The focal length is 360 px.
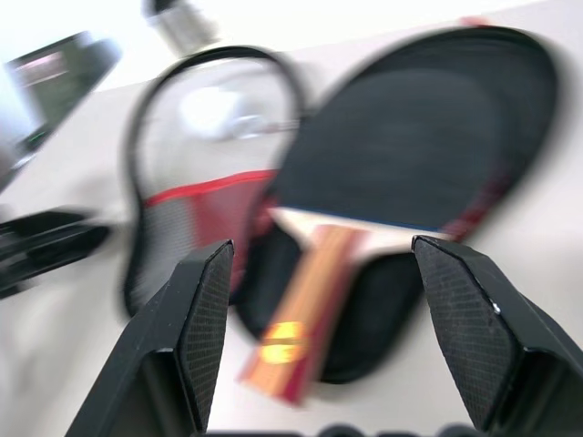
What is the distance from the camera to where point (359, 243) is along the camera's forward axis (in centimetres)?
18.9

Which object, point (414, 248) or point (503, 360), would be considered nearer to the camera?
point (503, 360)

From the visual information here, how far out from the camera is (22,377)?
28.1 cm

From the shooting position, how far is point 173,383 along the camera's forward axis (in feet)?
0.20

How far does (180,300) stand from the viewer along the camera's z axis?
2.74 inches

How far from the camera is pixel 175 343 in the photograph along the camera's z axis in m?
0.06

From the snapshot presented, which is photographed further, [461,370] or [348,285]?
[348,285]

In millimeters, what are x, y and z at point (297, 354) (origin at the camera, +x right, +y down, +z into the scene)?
(4, 60, 159)

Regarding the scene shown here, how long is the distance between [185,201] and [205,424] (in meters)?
0.23

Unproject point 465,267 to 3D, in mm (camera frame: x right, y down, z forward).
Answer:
(39, 11, 78)

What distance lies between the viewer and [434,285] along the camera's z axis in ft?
0.31

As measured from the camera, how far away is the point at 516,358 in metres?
0.06

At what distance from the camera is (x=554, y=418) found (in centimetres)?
6.0

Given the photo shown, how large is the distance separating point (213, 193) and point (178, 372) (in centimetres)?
22.2

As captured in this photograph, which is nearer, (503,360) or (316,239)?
(503,360)

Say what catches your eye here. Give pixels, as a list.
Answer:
- paddle [410, 137]
- mesh pocket [182, 228]
